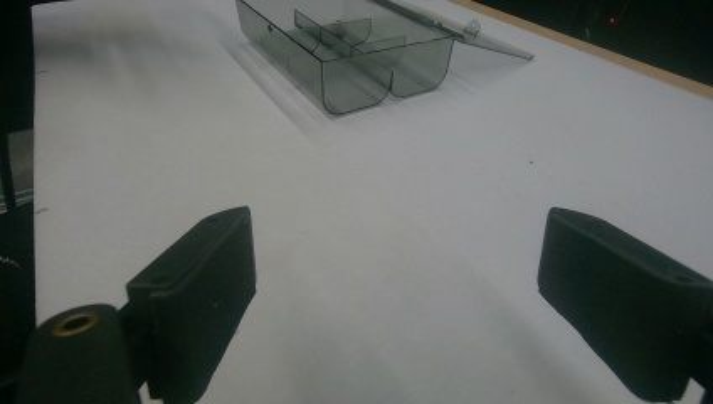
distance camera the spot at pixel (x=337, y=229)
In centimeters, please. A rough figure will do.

Depth: 19 cm.

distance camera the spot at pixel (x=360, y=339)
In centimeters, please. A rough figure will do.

Depth: 15 cm.

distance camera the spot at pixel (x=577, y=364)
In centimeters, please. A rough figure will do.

Depth: 15 cm.

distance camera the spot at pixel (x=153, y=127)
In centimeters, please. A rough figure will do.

Depth: 26 cm.

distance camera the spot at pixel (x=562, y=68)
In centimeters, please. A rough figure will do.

Depth: 37 cm.

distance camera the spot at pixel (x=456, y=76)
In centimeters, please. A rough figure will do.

Depth: 35 cm.

